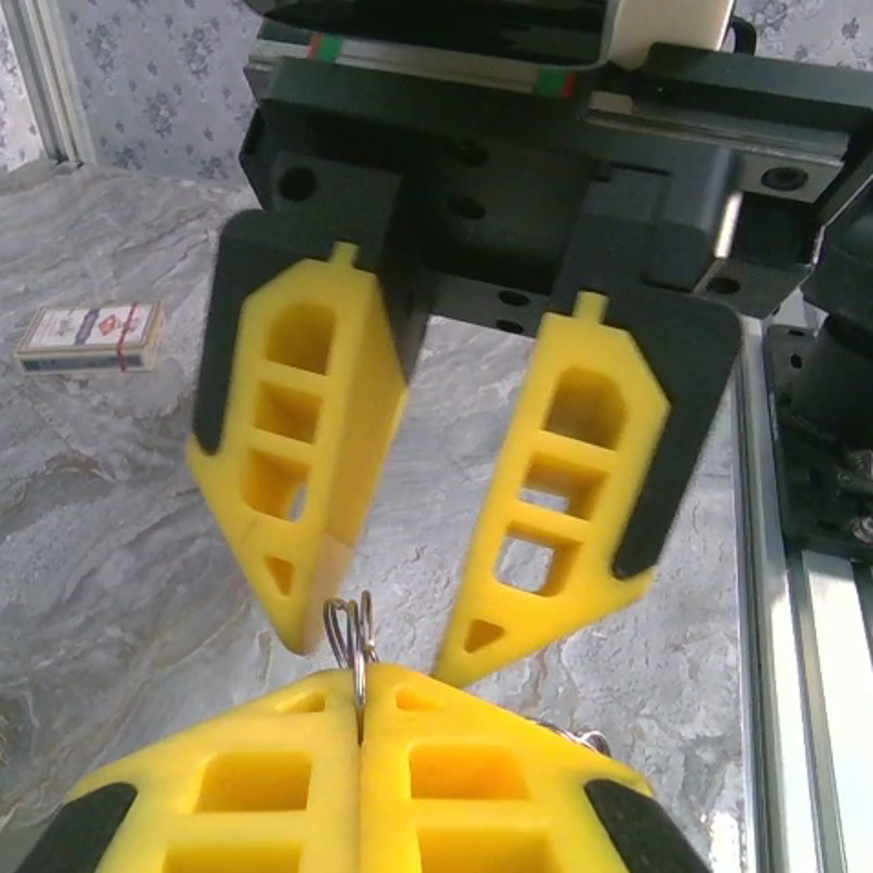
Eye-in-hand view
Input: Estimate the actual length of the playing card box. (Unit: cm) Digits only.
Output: 9.1
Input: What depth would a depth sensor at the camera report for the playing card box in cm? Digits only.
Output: 47.5
